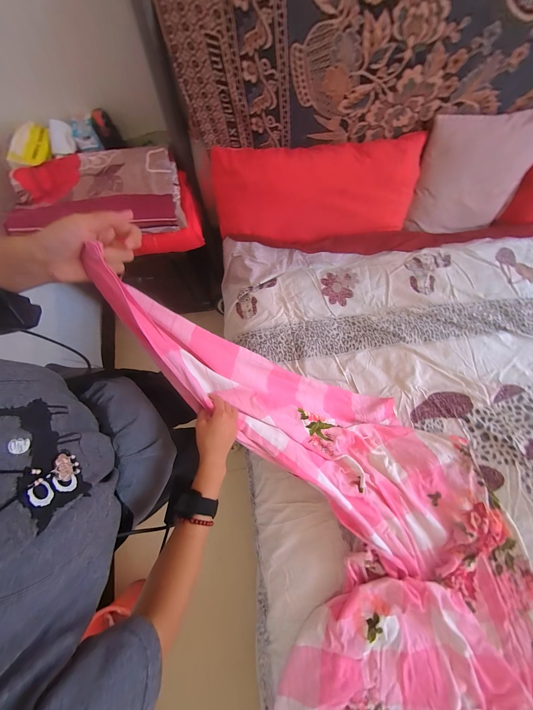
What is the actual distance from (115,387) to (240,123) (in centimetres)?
81.4

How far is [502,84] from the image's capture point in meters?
0.675

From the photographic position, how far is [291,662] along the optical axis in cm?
64.3

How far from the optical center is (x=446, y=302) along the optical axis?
0.875 m

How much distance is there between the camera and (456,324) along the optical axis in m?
0.860

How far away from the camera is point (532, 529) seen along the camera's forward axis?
68.8cm

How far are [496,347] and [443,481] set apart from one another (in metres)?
0.515

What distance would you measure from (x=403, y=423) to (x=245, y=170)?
0.970 metres

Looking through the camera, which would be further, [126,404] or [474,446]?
[474,446]

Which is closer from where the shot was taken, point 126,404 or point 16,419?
point 16,419

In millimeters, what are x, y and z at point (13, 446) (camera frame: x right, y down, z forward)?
(-188, 68, 173)

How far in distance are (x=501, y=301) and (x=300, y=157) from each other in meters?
0.896

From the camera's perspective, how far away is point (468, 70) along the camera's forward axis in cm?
63.6

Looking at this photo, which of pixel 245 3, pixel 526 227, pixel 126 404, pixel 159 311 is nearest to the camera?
pixel 159 311

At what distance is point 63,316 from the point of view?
3.520 feet

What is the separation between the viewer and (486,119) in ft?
2.379

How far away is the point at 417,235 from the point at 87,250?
113.4 cm

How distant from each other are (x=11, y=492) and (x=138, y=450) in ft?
0.738

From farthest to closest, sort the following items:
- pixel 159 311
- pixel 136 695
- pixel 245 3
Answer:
1. pixel 245 3
2. pixel 159 311
3. pixel 136 695

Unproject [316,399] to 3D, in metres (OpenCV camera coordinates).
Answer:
(0.152, 0.137, 0.710)

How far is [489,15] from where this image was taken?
0.556 m

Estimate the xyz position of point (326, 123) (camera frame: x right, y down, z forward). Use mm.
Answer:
(184, -710, 713)
